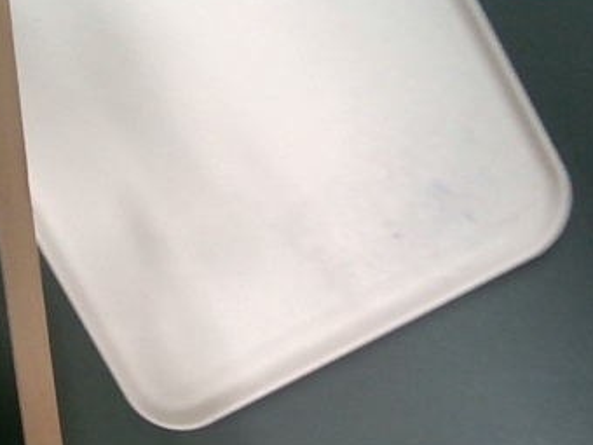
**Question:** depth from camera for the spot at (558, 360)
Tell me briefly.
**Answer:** 37 cm or so.

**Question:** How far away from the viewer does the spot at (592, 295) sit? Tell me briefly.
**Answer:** 37 cm.

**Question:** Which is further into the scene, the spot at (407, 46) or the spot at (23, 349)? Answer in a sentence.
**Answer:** The spot at (407, 46) is the farther one.

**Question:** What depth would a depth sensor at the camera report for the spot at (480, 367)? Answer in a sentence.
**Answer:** The camera is 38 cm from the spot at (480, 367).

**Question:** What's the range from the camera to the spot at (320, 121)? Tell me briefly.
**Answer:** 38 cm or so.

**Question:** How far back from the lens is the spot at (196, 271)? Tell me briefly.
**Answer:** Depth: 38 cm.

